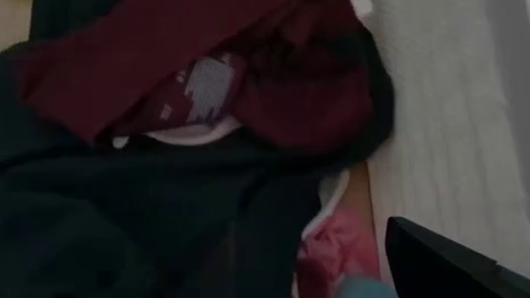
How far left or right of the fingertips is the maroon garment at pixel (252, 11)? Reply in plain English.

Approximately 0.025 m to the left.

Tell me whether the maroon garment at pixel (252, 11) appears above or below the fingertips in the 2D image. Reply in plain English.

In the 2D image, the maroon garment at pixel (252, 11) is above the fingertips.

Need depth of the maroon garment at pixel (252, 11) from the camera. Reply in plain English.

Approximately 0.229 m.

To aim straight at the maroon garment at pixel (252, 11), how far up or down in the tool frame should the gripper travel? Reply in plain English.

0.066 m up in the tool frame.

